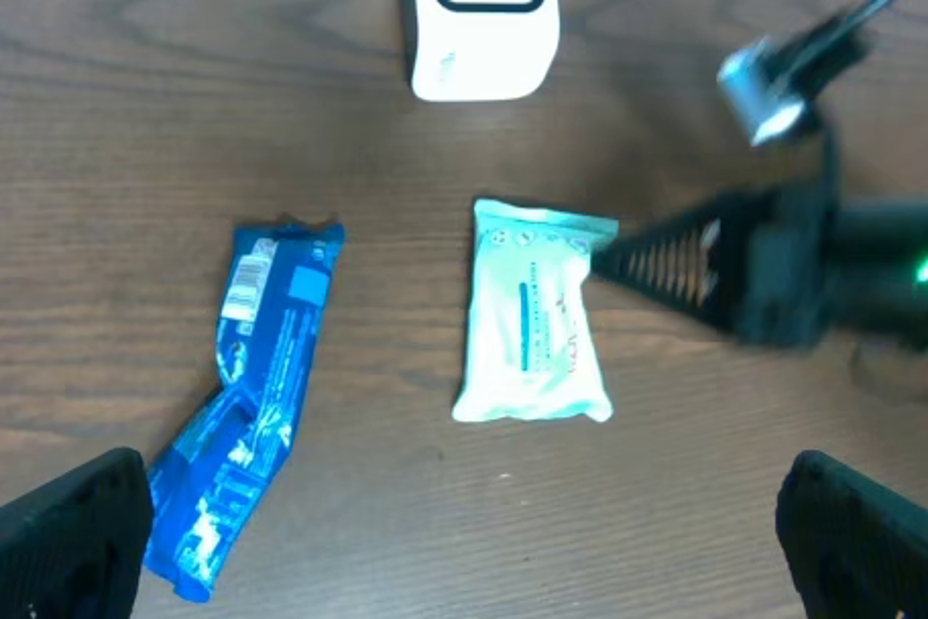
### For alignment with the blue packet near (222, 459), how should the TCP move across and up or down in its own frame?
4.4 inches left, 5.9 inches down

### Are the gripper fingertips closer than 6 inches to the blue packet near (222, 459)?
No

